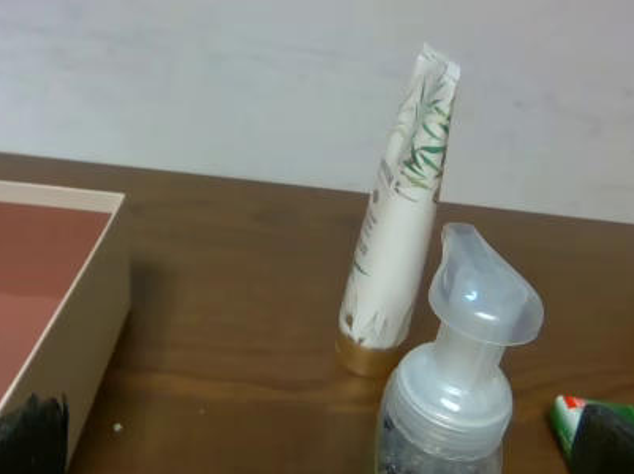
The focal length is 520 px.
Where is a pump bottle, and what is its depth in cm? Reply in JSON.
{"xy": [449, 432], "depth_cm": 16.5}
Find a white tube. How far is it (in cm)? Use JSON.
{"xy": [399, 209], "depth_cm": 28.9}
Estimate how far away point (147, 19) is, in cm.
51.5
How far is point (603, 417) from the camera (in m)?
0.087
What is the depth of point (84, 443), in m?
0.278
